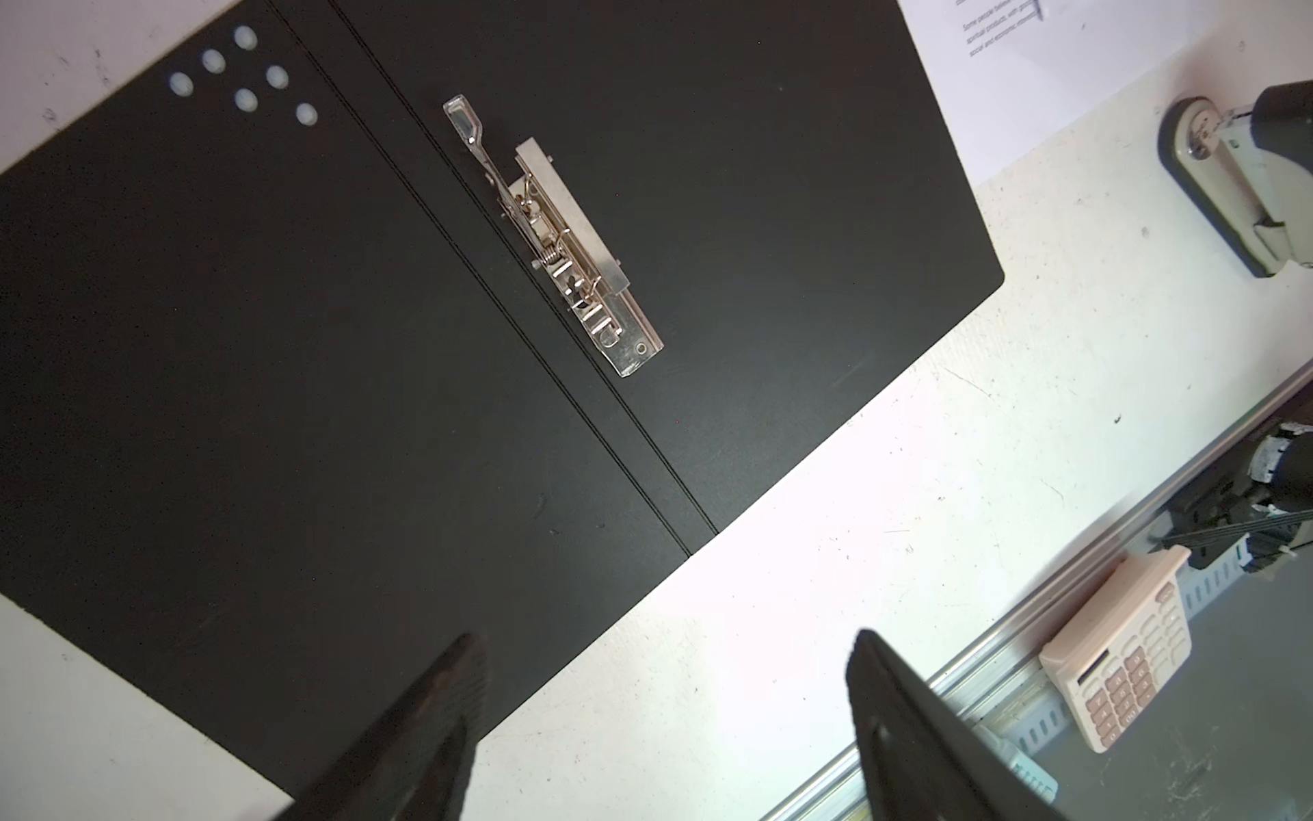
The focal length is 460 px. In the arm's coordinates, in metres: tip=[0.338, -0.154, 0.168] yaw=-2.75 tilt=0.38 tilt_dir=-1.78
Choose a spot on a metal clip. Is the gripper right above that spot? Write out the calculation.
Metal clip: pixel (540, 206)
Going straight down, the gripper lands at: (588, 458)
Offset right in the image ≈ -0.020 m
Offset up in the image ≈ 0.117 m
Image right, in the arm's axes = (cos(yaw), sin(yaw)) = (cos(-2.75), sin(-2.75)) = (-0.924, -0.382)
Image up, in the arm's axes = (-sin(yaw), cos(yaw)) = (0.382, -0.924)
Move = offset right * image right + offset up * image up = -0.020 * (-0.924, -0.382) + 0.117 * (0.382, -0.924) = (0.063, -0.100) m
Goal = tip + move = (0.338, -0.154) + (0.063, -0.100) = (0.401, -0.254) m
Length of the move = sqrt(0.063^2 + (-0.100)^2) = 0.118 m
Lined up (within 0.02 m)? 0.118 >= 0.02, so no
